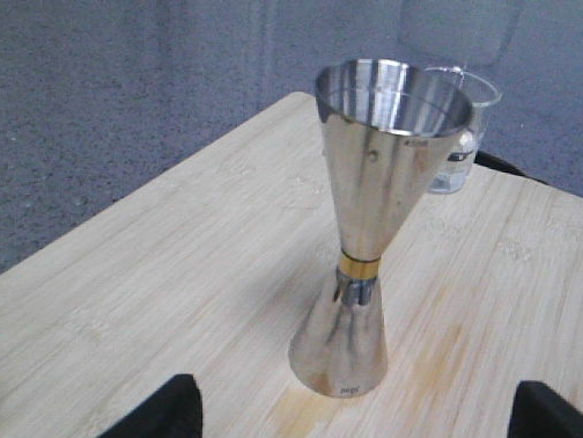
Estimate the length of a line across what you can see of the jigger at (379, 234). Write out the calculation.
Physical size: about 12.2 cm
Opposite edges: (364, 391), (397, 61)
Apparent size = sqrt((397 - 364)^2 + (391 - 61)^2) = 332 px
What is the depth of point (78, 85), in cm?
40.4
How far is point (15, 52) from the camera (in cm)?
42.3
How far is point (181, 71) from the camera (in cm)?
45.2
